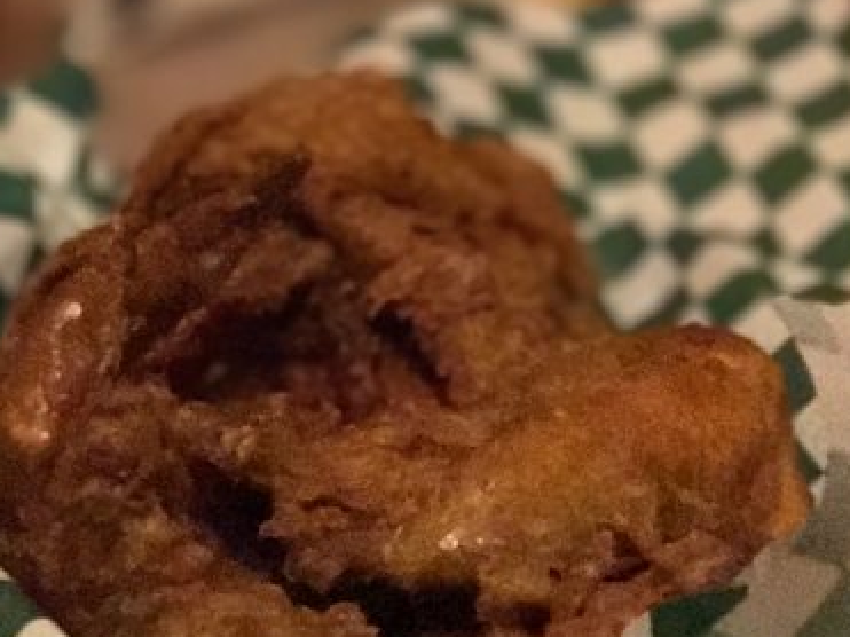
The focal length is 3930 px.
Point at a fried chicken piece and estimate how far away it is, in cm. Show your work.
Location: (363, 436)
Endpoints: (3, 344), (784, 528)
Size in the image = sqrt((784 - 3)^2 + (528 - 344)^2) = 802 px
True size ≈ 14.1 cm
Distance from the camera = focal length * true size / size in the image = 3930 * 14.1 / 802 = 69.1 cm
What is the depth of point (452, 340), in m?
0.730
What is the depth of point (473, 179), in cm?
75.7
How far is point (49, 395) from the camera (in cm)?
68.9
